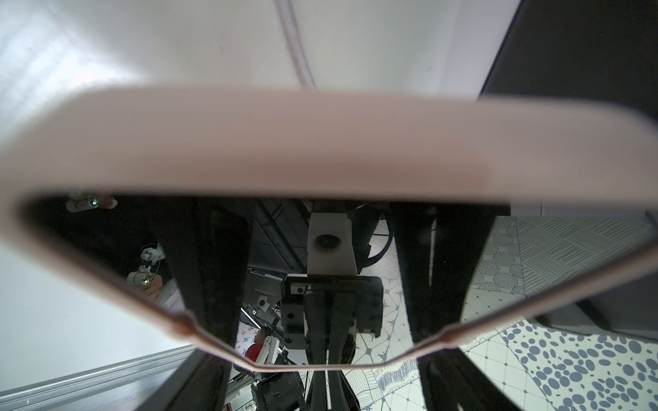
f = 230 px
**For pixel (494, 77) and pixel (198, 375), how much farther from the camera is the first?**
0.077 m

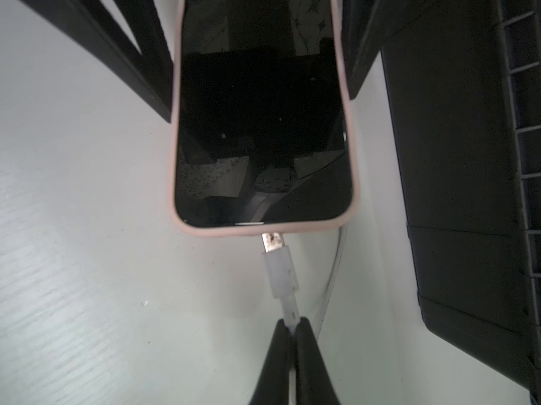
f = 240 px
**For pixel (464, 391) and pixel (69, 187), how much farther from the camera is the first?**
0.152 m

